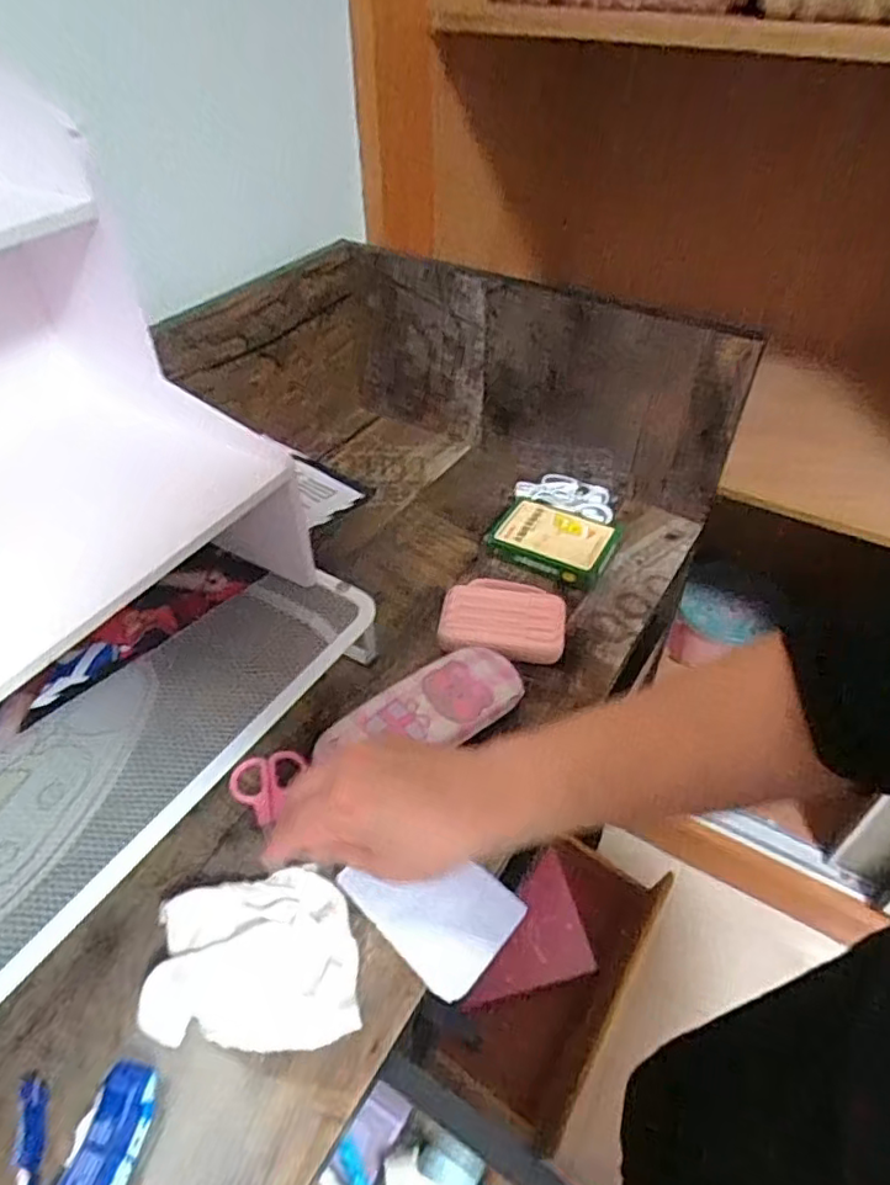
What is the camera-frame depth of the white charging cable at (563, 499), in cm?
70.6
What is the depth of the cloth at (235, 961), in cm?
38.9
